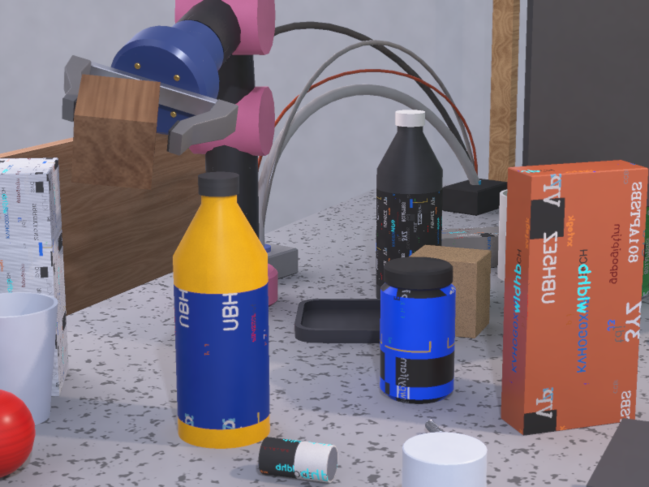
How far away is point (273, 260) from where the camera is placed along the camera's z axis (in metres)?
1.438

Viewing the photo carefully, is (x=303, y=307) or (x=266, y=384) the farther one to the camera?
(x=303, y=307)

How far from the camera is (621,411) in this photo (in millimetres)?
1025

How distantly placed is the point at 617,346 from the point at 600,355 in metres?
0.015

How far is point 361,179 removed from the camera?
4.944m

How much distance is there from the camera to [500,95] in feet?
12.382

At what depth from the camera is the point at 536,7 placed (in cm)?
100.0

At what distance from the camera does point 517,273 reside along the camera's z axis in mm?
988

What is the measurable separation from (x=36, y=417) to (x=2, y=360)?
0.056 metres

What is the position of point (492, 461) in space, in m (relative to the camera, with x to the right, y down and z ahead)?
(0.121, 0.156, 0.954)

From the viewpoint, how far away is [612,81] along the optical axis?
1.045m

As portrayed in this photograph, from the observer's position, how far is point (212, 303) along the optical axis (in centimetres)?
95.3

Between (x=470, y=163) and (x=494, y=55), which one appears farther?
(x=494, y=55)

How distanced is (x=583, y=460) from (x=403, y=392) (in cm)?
16.8

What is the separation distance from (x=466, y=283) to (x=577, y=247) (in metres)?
0.258

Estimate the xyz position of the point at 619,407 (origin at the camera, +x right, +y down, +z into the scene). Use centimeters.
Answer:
(22.7, 12.6, 102.3)

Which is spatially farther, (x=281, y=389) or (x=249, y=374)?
(x=281, y=389)
